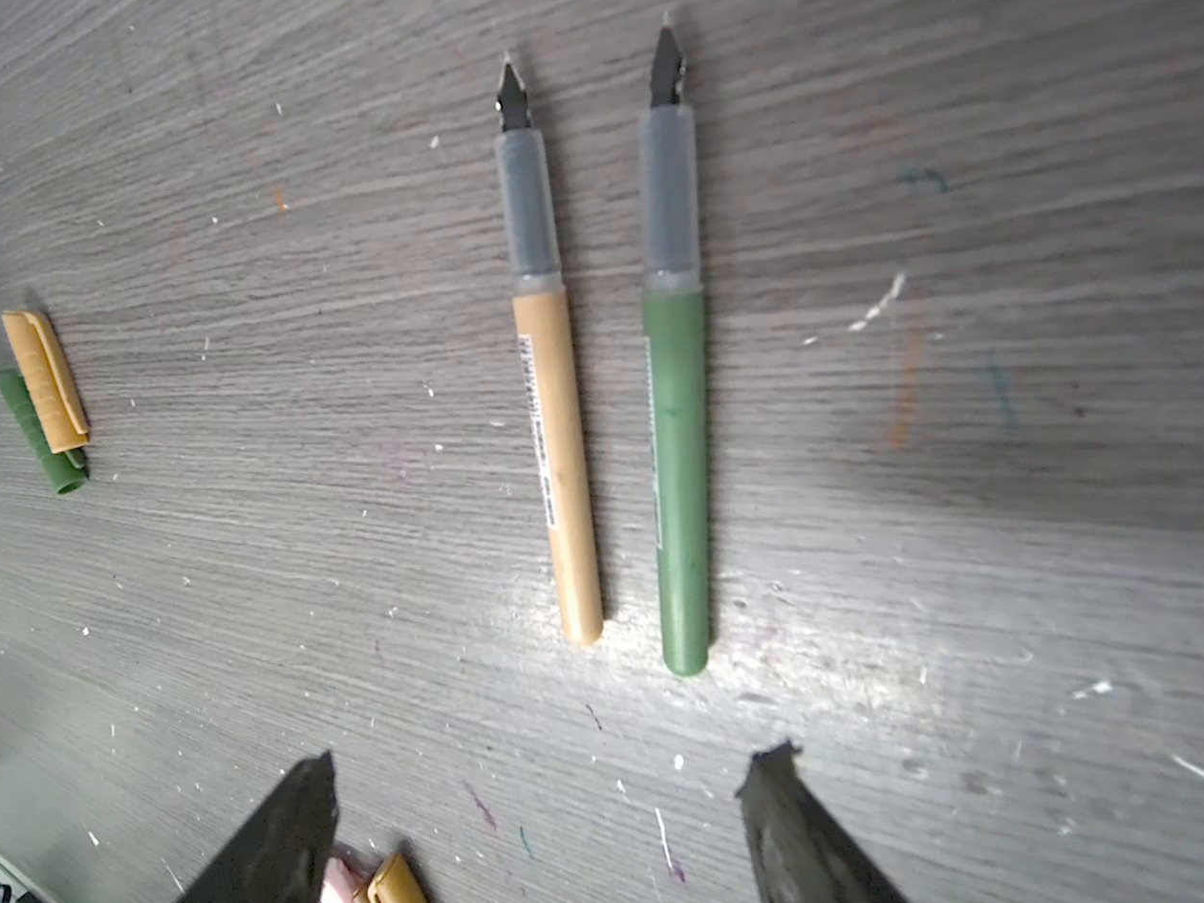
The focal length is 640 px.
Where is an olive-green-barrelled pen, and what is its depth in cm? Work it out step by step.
Position in the image: (679, 459)
Endpoints: (660, 30), (692, 676)
Size in the image = √((692 - 660)² + (676 - 30)²) = 647 px
Real size ≈ 12.4 cm
Distance from the camera = focal length · real size / size in the image = 640 · 12.4 / 647 = 12.3 cm
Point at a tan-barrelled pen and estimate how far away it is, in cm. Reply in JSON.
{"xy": [555, 459], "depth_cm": 14.4}
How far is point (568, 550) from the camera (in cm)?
15.0
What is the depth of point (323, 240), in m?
0.176
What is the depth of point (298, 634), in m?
0.231
